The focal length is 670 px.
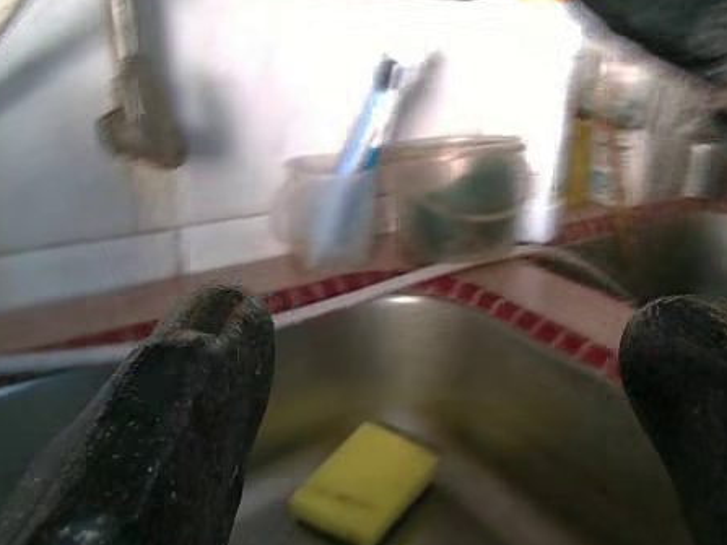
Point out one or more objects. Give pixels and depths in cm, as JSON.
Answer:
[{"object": "sponge", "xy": [363, 487], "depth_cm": 47.6}]

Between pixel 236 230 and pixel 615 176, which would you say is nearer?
pixel 236 230

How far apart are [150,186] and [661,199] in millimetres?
576

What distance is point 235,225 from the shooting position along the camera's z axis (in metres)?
0.505

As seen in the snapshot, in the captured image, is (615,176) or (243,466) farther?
(615,176)

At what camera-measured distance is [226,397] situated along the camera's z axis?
0.267 feet

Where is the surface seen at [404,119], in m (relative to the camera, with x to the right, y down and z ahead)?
(0.036, -0.133, 0.567)

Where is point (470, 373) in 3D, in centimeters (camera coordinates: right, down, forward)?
(8.0, 7.5, 48.5)

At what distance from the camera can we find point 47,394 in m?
0.376

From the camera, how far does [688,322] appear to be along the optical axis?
0.290 ft

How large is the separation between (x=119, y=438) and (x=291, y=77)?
459mm

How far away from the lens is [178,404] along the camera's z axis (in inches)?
2.70

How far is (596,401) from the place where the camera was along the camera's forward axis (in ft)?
1.306

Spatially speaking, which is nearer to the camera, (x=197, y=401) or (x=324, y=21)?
(x=197, y=401)

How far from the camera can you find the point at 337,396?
501mm

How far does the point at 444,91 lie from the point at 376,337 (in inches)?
9.29

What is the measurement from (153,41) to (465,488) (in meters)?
0.384

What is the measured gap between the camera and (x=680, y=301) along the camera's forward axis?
0.095 metres
